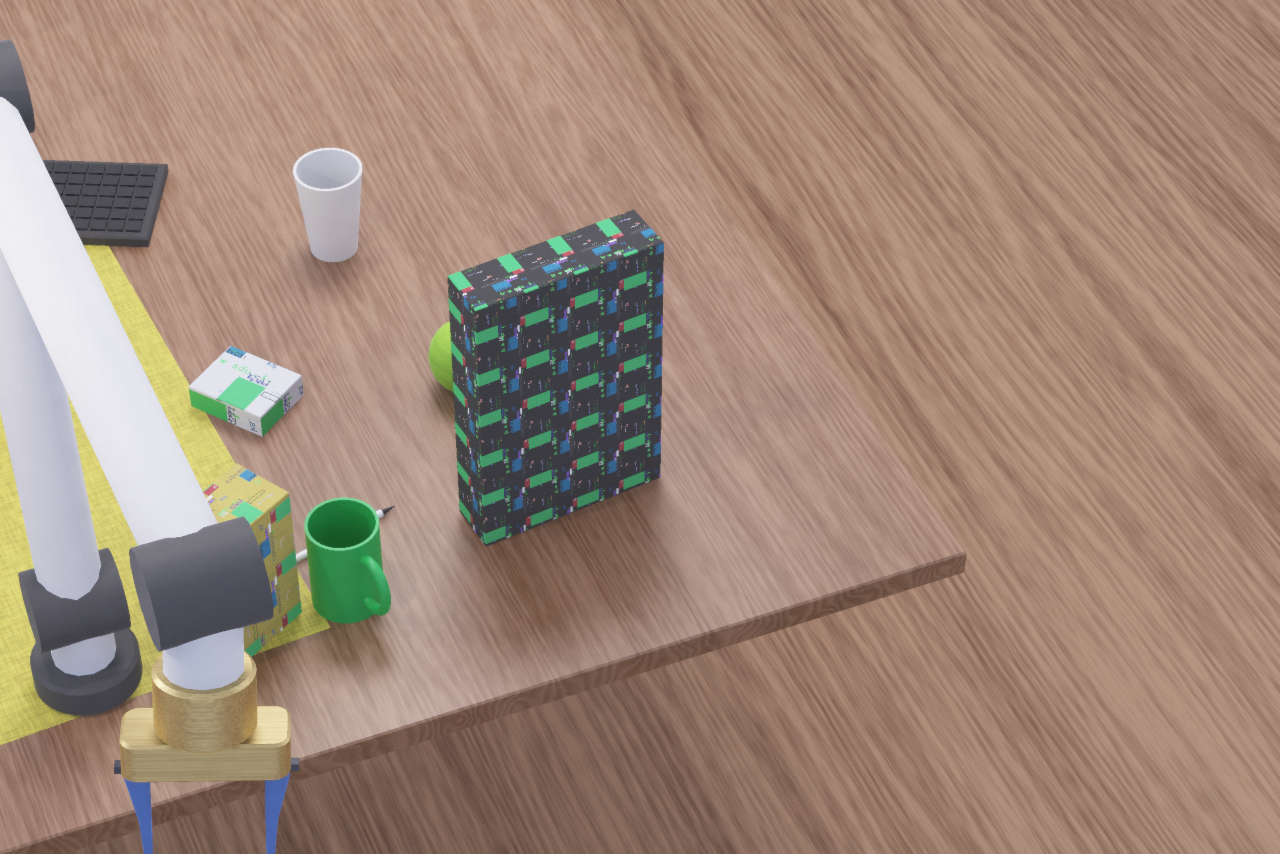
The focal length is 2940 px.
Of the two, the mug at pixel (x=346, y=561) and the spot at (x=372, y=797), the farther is the spot at (x=372, y=797).
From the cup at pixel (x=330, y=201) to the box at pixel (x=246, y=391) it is 0.24m.
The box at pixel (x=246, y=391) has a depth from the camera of 2.95m.
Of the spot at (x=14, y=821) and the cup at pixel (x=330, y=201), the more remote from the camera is the cup at pixel (x=330, y=201).
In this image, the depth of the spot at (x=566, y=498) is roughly 2.85m.
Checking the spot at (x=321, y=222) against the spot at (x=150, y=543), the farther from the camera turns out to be the spot at (x=321, y=222).
